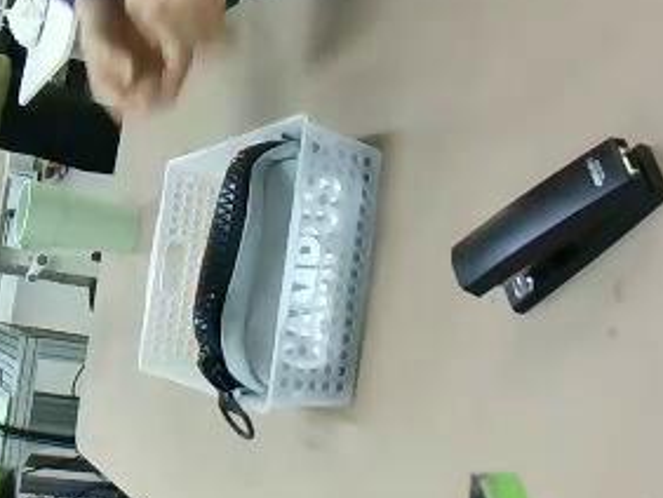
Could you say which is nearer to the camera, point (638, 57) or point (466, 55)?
point (638, 57)

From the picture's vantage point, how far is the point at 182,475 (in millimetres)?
1025

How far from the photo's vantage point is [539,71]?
20.93 inches

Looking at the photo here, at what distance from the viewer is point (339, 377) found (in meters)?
0.627

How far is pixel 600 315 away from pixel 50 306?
9.321 ft

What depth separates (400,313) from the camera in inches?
26.15

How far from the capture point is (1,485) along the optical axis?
137 millimetres

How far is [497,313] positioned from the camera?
0.551 m

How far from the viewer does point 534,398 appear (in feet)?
1.679

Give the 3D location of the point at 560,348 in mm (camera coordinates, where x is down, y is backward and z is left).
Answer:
(58, -496, -137)

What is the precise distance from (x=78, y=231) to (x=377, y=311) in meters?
0.581

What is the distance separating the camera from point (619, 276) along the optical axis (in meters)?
0.458

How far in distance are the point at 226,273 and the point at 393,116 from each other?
19.3 centimetres

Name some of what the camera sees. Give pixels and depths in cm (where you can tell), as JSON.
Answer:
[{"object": "basket", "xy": [184, 261]}, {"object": "stapler", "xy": [563, 226], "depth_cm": 41.7}]

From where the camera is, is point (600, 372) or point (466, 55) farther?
point (466, 55)

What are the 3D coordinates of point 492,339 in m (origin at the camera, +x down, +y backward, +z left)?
(0.059, -0.555, -0.107)
